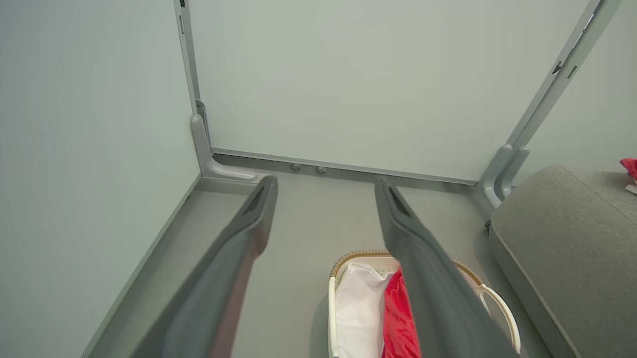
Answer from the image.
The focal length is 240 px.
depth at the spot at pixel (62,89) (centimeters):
27.5
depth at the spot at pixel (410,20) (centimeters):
59.2
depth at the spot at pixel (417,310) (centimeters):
7.5
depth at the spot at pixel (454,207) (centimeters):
89.0
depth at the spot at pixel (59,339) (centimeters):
30.3
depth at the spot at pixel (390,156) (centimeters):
83.5
